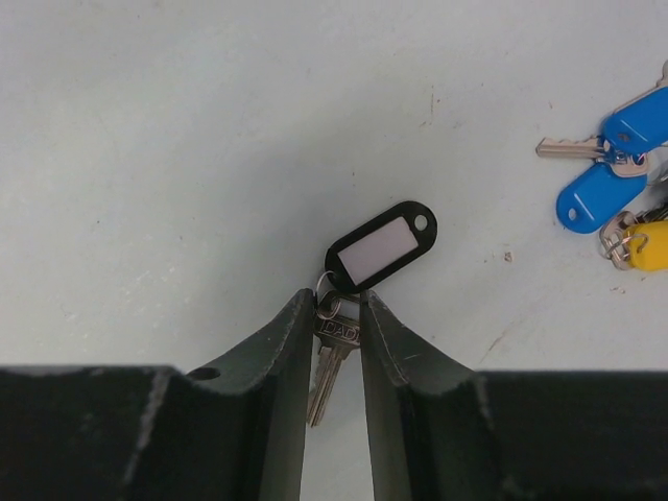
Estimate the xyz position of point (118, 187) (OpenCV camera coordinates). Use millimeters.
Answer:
(-74, -22, 136)

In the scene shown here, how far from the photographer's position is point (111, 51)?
134mm

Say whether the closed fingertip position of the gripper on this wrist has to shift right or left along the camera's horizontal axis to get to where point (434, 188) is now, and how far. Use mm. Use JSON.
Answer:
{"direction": "right", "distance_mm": 39}

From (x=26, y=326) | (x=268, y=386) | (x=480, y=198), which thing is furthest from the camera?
(x=480, y=198)

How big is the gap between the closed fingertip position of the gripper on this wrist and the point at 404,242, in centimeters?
3.5

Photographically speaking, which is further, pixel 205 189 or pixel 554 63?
pixel 554 63

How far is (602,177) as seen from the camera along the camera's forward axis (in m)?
0.171

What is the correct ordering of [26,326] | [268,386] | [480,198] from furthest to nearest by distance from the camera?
[480,198] → [26,326] → [268,386]

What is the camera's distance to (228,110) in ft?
0.468

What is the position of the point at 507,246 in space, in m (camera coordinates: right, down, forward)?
(0.070, -0.003, 0.168)

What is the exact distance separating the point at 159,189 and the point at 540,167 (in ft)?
0.492

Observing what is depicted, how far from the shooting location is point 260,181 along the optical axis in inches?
5.74

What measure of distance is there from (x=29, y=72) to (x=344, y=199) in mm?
111

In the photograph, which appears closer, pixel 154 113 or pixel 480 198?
pixel 154 113

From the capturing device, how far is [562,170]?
0.173m

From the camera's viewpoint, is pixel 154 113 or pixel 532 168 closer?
pixel 154 113

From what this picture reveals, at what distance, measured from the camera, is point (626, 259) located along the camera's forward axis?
0.586 feet

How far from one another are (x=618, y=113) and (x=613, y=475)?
190 mm

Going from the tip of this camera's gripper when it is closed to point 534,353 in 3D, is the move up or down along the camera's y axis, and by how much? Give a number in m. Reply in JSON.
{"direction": "down", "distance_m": 0.026}

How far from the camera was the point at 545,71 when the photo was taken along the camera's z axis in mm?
169

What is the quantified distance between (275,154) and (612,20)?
0.523 feet

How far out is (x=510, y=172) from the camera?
0.549ft

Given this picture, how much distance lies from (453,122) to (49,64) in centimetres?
14.3

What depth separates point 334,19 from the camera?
15.0 cm

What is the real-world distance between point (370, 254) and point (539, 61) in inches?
4.29

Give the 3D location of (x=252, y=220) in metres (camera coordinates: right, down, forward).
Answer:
(-0.031, -0.012, 0.146)

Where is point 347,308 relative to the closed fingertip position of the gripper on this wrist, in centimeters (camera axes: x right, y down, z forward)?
(0.4, 0.4, 0.4)
